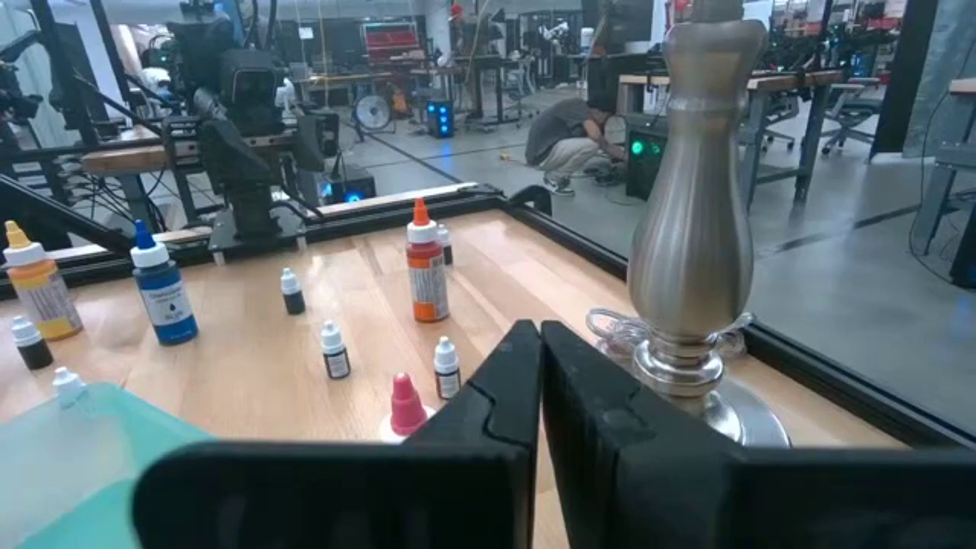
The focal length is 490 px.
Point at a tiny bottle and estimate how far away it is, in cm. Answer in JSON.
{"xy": [333, 348], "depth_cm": 40.1}
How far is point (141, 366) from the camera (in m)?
0.440
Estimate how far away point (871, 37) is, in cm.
333.9
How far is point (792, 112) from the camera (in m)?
3.445
